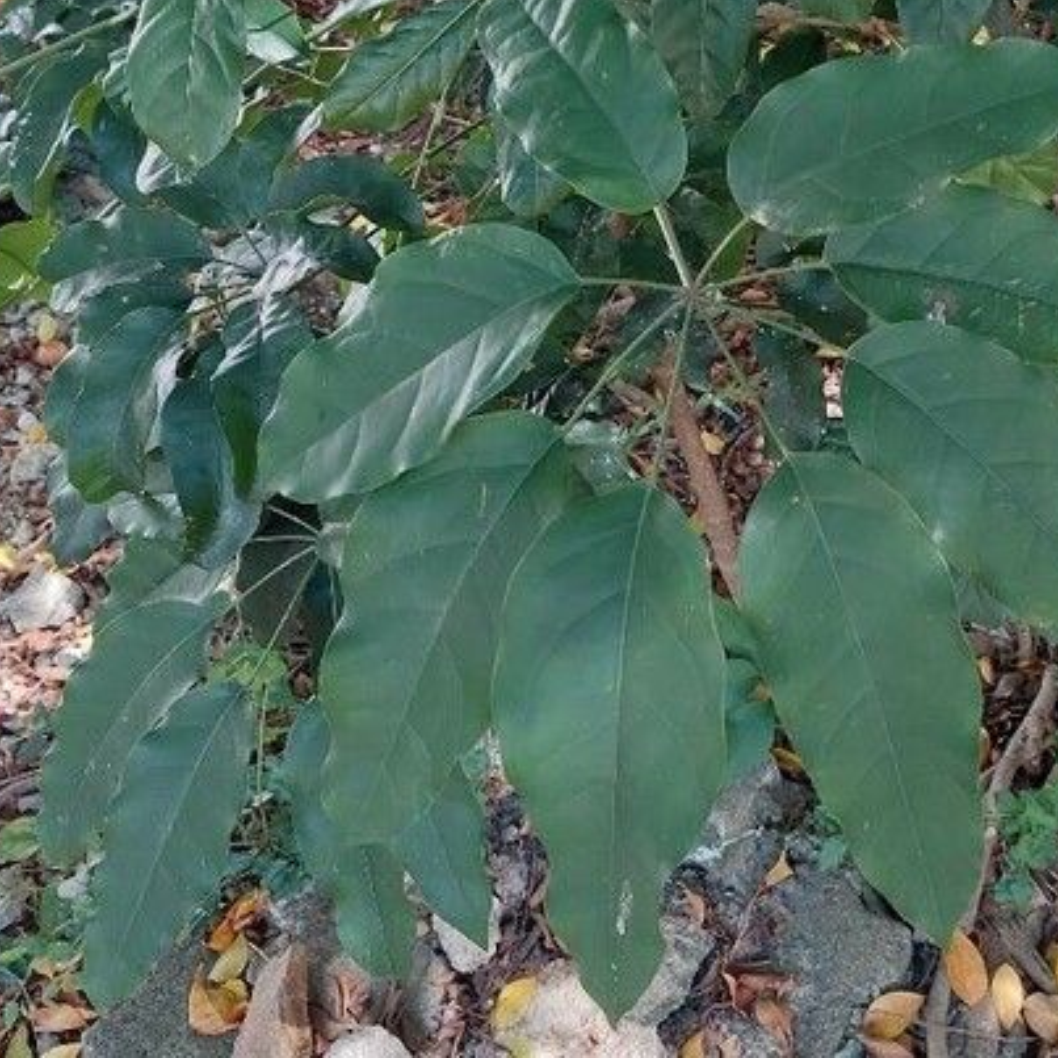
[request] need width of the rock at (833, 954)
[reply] 0.4 feet
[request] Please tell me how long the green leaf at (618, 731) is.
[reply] 0.7 feet
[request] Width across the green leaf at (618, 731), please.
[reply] 0.3 feet
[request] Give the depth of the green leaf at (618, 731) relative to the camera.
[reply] 3.2 feet
